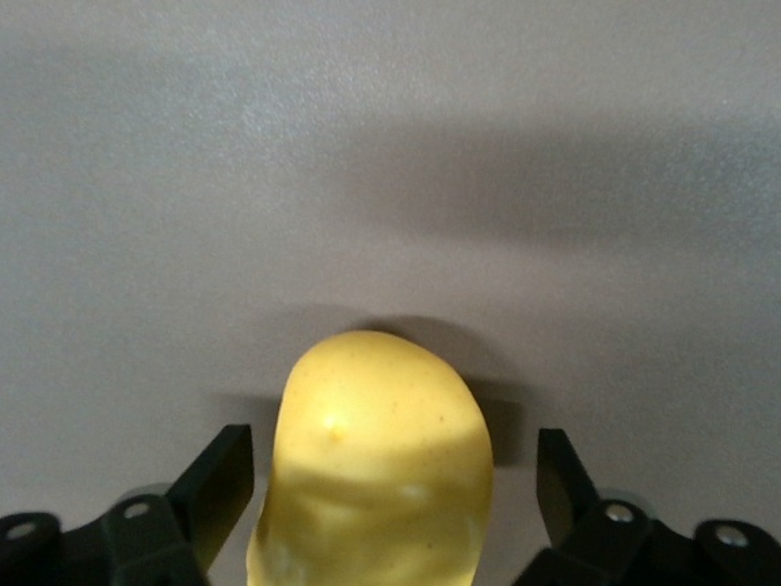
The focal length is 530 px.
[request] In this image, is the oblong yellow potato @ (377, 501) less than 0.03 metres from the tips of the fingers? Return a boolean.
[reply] false
